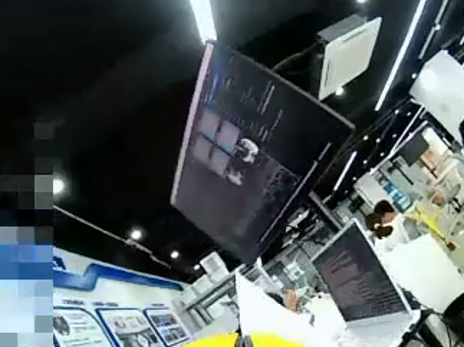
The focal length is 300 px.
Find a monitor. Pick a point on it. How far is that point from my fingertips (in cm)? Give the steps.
Where the fingertips would meet: pixel (266, 321), depth ≈ 12.8 cm
Monitor: pixel (260, 138), depth ≈ 65.7 cm
Forward = object depth - fingertip depth = 65.7 - 12.8 = 52.9 cm
Right of the fingertips ≈ 3.2 cm
Down from the fingertips ≈ -18.8 cm
Distance = √(forward² + right² + down²) = √(52.9² + 3.2² + (-18.8)²) = 56.2 cm
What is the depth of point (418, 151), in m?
4.656
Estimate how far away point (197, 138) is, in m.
0.772
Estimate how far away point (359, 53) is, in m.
3.069
